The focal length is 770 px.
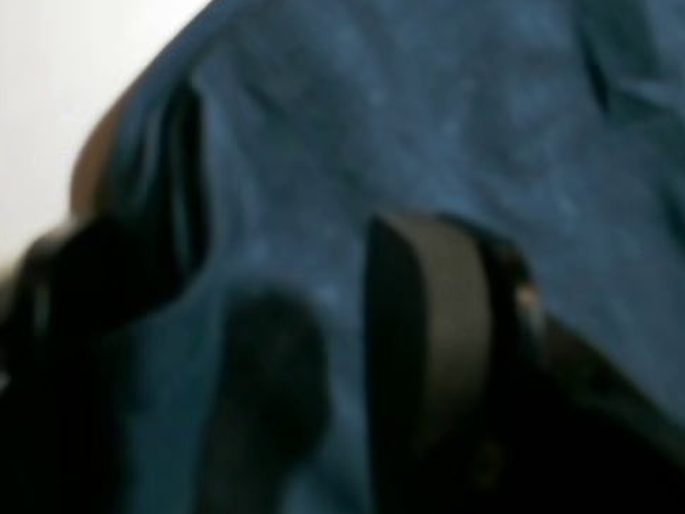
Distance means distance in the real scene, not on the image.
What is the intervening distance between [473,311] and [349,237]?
5.4 cm

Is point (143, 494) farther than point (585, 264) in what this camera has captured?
No

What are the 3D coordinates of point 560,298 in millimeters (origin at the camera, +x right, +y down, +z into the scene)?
(44, 9, 163)

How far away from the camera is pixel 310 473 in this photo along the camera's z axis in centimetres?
13.1

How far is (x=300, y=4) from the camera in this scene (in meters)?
0.146

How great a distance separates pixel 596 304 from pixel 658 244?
22 millimetres

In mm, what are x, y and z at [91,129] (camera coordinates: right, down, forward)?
(-43, -22, 128)

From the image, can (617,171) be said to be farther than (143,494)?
Yes

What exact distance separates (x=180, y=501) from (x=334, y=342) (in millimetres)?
37

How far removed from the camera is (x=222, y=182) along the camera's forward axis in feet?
0.415

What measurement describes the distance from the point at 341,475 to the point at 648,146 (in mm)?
104

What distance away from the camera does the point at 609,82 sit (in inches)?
7.19

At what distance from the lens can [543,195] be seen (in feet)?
0.536

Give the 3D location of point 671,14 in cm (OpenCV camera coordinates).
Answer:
(7.6, -5.6, 19.5)

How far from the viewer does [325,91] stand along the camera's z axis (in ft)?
0.465

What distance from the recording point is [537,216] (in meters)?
0.162

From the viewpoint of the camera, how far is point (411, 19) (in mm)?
158

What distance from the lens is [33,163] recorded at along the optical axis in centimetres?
12.3

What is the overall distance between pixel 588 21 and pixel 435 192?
6.3 centimetres

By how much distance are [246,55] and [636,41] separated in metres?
0.095
